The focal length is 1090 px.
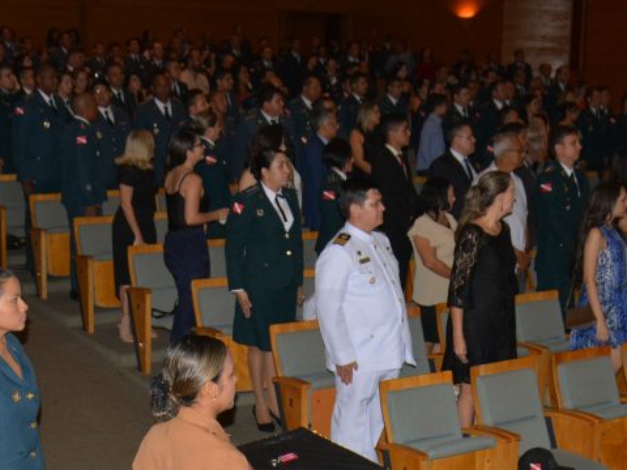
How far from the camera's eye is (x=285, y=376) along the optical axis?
528 cm

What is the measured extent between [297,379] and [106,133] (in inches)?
132

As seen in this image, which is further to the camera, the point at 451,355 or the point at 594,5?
the point at 594,5

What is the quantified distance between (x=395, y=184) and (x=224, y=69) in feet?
20.6

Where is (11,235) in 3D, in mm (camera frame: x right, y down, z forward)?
(-2350, 5, 8452)

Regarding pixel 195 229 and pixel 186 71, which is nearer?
pixel 195 229

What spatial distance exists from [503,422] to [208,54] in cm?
1026

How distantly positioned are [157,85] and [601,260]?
182 inches

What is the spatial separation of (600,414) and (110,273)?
3338 mm

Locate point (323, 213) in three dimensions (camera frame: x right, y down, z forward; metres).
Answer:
(0.06, -0.13, 6.75)

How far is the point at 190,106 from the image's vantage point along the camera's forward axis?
8084 mm

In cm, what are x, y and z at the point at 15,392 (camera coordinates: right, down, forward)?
(-90, 47, 327)

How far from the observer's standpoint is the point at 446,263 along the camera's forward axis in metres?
5.92

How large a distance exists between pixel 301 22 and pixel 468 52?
505 centimetres

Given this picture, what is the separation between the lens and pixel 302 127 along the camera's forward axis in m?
9.90

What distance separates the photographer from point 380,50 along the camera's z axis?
1806 centimetres

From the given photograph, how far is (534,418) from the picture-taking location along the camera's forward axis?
16.8ft

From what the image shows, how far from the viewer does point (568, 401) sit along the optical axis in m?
5.29

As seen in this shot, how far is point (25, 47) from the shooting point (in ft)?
46.7

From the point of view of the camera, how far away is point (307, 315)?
18.9 ft

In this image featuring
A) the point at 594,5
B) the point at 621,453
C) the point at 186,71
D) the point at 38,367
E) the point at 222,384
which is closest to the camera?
the point at 222,384

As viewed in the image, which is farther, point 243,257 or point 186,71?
point 186,71

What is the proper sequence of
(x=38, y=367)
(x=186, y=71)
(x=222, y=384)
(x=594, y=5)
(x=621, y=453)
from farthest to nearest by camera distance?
(x=594, y=5) → (x=186, y=71) → (x=38, y=367) → (x=621, y=453) → (x=222, y=384)
